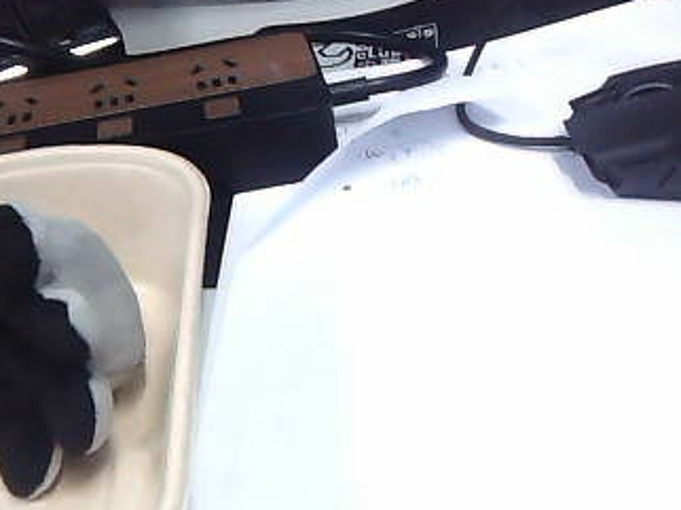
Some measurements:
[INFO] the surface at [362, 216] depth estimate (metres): 0.353
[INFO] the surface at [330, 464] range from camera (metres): 0.265
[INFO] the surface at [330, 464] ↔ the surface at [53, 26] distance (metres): 0.257
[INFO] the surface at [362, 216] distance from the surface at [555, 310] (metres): 0.080
